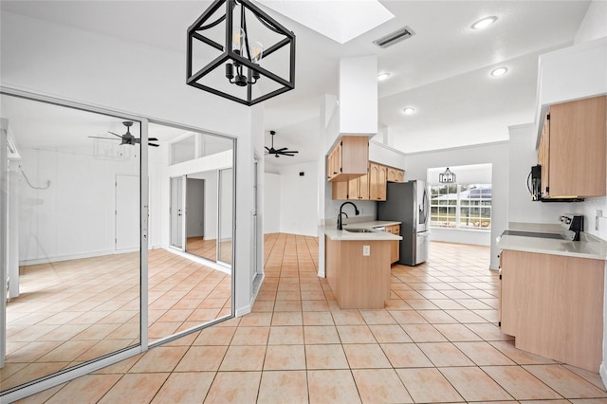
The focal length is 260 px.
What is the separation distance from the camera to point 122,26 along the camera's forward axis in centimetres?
201

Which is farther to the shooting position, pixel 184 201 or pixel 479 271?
pixel 184 201

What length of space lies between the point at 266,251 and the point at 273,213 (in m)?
3.58

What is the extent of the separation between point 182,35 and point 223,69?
63 cm

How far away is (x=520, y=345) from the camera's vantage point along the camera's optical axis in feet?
7.20

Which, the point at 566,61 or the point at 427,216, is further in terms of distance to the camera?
the point at 427,216

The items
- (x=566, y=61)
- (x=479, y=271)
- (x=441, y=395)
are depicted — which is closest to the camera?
(x=441, y=395)

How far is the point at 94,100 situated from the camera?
1.94m

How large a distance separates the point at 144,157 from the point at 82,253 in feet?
3.13

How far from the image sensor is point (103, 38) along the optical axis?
1.99 metres

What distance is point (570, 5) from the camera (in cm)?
222

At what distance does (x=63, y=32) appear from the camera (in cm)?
182

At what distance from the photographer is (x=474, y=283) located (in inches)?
158

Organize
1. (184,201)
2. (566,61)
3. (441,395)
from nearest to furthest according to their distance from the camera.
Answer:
(441,395) → (566,61) → (184,201)

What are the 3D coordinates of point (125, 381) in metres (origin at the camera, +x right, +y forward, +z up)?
(-1.29, 1.84, -1.30)

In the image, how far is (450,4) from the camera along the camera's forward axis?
2.18 meters

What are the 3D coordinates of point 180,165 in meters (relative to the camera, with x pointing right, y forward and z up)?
(-2.58, 5.36, 0.77)

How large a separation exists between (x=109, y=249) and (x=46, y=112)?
1164 millimetres

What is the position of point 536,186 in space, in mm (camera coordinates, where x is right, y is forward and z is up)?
(2816, 3084, 189)

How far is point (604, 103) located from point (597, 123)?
145 mm

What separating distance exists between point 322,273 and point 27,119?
383cm

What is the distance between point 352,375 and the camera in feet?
6.20

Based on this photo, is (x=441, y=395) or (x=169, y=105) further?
(x=169, y=105)
